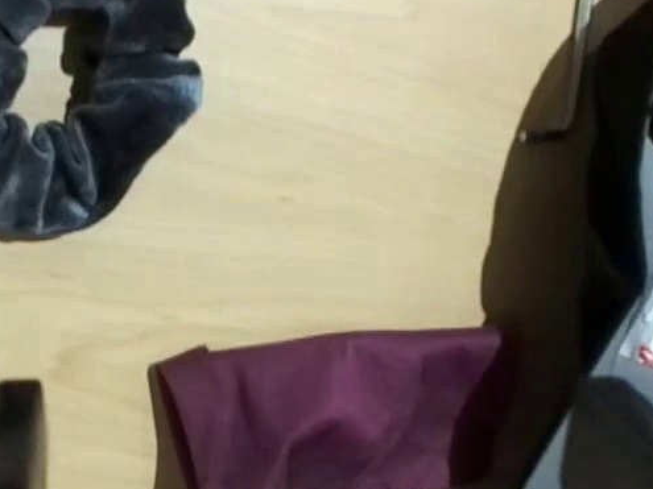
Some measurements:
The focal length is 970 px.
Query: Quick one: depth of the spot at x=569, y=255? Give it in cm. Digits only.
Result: 39.6
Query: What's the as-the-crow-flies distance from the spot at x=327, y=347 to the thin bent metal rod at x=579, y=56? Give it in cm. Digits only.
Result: 13.7
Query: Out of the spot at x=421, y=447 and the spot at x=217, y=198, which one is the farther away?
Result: spot at x=421, y=447
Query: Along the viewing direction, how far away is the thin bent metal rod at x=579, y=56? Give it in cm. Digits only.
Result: 37.2
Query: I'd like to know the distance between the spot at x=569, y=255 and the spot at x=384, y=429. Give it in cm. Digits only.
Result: 10.3
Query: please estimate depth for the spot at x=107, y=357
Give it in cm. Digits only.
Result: 31.2
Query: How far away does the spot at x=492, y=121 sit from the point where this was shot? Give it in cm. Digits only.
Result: 36.4
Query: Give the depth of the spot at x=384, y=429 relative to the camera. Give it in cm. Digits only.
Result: 35.0
